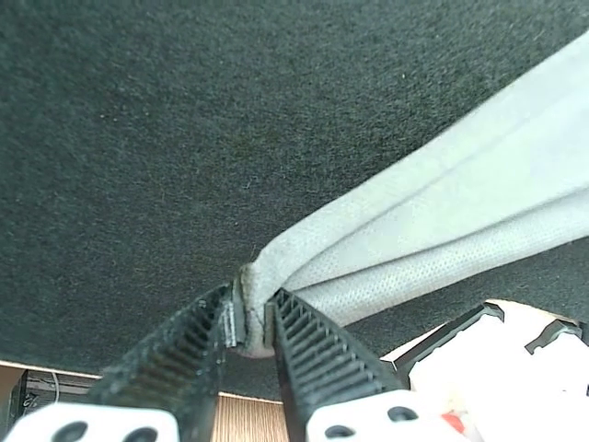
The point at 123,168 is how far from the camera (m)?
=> About 0.156 m
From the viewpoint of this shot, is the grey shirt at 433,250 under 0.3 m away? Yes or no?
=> Yes
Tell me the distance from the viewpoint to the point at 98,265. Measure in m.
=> About 0.171 m
